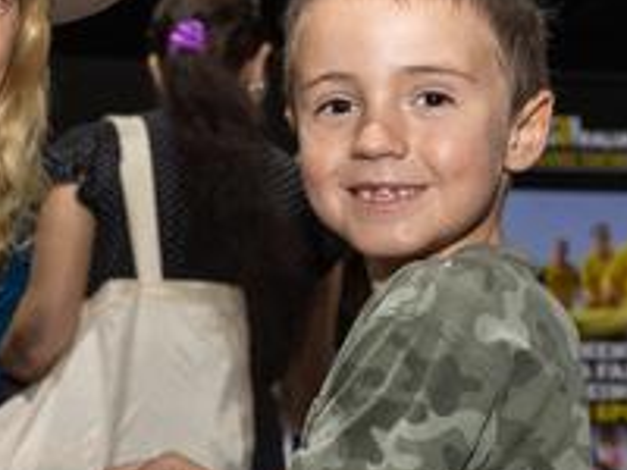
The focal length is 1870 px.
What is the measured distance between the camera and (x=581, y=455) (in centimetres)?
185

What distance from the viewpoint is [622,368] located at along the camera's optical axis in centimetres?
862

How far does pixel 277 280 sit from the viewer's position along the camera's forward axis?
351 centimetres

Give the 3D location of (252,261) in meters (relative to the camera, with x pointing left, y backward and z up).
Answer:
(0.11, -3.50, -0.05)

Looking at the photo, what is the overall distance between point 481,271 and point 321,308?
182 centimetres

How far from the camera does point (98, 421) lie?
11.0 ft

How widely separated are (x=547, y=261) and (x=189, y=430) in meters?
5.36

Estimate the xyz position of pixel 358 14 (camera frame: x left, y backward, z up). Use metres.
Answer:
(-0.05, -1.92, 0.22)

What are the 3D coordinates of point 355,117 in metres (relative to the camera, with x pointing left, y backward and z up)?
(-0.04, -1.90, 0.12)

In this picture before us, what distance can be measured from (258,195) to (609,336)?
17.8ft

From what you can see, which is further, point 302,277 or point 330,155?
point 302,277

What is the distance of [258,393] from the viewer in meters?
3.54

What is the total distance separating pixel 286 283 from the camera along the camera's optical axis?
3.52 metres

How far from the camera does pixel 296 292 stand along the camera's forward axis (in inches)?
139

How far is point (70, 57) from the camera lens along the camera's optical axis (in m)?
14.0

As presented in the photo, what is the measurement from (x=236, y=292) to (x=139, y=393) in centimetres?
27

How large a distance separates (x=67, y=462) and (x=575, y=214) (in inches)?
221

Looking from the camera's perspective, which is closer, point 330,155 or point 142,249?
point 330,155

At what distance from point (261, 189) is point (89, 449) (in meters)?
0.59

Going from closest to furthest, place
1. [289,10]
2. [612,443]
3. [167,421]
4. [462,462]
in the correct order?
[462,462], [289,10], [167,421], [612,443]

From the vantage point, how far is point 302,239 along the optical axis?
3561mm

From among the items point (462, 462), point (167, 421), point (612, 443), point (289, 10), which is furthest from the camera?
point (612, 443)
